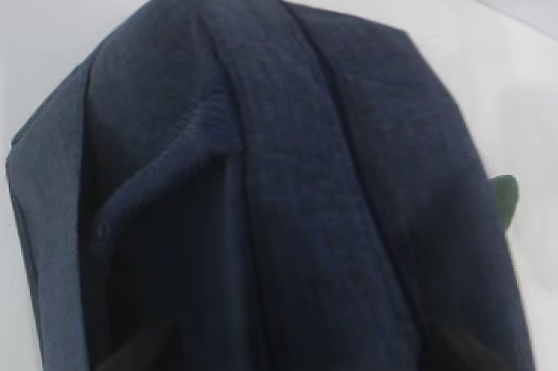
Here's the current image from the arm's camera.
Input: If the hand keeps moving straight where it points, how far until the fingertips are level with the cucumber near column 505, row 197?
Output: 32.8 cm ahead.
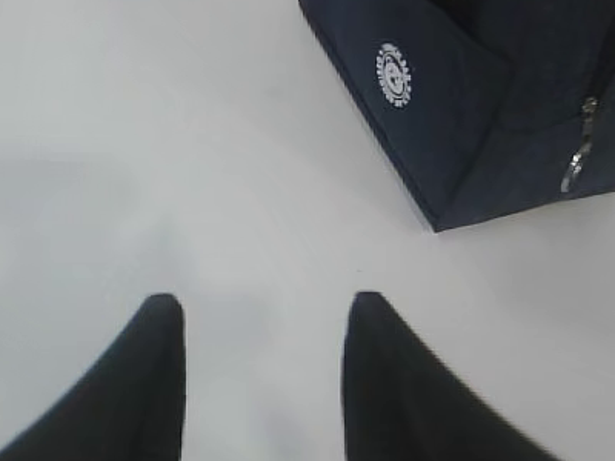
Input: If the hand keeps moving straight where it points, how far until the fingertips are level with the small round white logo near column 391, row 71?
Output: 28.8 cm ahead.
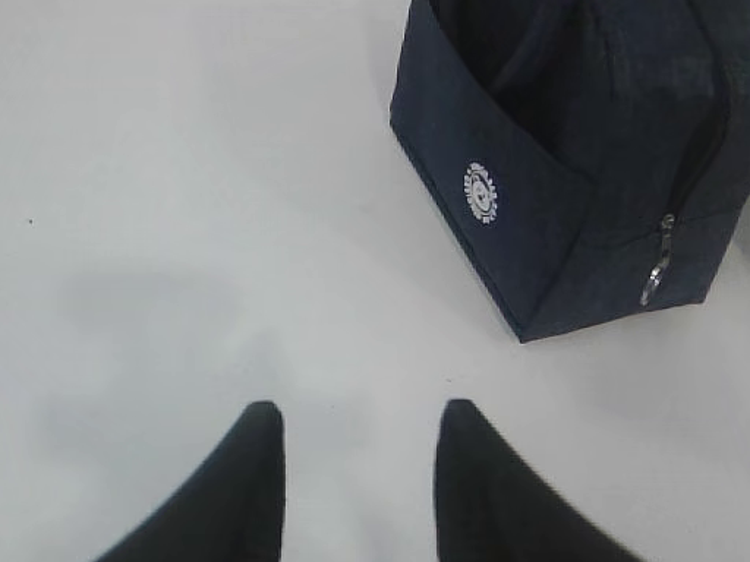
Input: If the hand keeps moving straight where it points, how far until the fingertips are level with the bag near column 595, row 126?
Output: 20.9 cm ahead.
